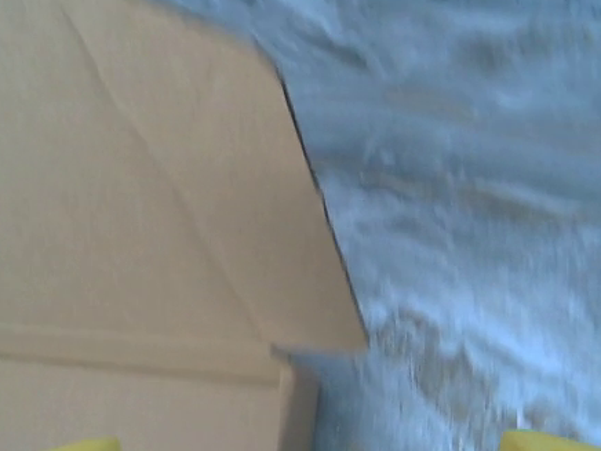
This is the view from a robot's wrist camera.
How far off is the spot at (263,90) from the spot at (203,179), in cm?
~3.7 centimeters
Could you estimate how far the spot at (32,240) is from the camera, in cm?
~18.6 centimeters
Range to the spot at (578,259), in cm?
~24.3 centimeters
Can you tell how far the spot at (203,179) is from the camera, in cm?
~13.6 centimeters
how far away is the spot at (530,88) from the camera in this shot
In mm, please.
~291 millimeters
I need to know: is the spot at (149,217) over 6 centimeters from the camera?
yes
